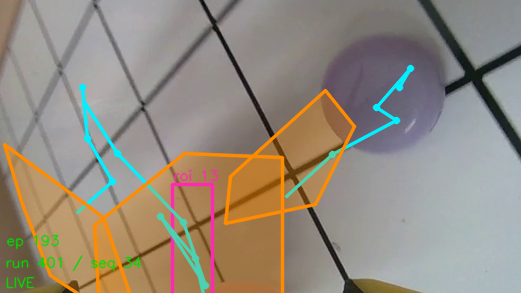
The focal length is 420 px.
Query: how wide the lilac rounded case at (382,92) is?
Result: 49 mm
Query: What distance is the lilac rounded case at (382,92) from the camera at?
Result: 164 mm
